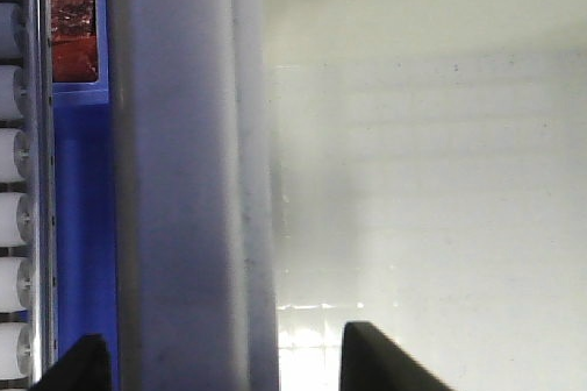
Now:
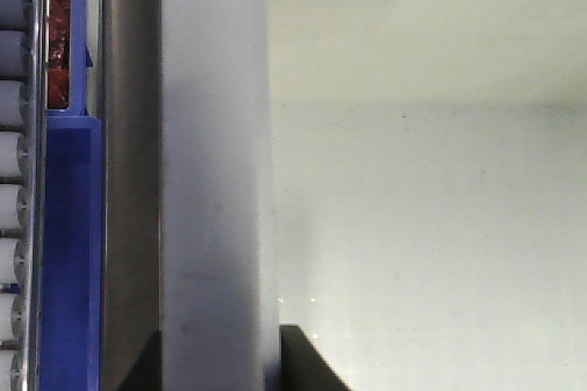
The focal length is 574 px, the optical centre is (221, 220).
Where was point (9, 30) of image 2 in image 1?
out of view
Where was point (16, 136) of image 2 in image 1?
[13, 134]
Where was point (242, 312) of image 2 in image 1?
moved
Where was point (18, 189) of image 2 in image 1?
[18, 198]
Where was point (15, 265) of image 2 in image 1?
[20, 289]
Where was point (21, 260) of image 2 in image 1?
[26, 282]
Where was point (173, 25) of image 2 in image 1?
moved
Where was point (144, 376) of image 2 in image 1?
on the gripper
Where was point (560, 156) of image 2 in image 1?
out of view
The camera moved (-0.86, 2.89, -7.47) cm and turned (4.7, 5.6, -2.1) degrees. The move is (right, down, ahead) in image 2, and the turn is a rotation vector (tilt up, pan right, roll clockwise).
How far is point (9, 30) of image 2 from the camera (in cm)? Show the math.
In image 1: out of view, so can't triangulate
Depth ≈ 40.3 cm
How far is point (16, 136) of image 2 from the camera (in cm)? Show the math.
In image 1: (13, 134)
Lens distortion: small
Without the rotation = (13, 134) rotated by (-4.7, -5.6, 2.1) degrees = (-48, 170)
Parallax in x = -48 - 16 = -64 px
Pixels from centre = -48 - 221 = -269 px
Depth = (focal length · move right - pixels from centre · move ahead) / parallax = (574 · (-0.86) - (-269) · (-7.47)) / (-64) = (-493.64 - 2009.43) / (-64) = -2503.07 / (-64) = 39.1 cm
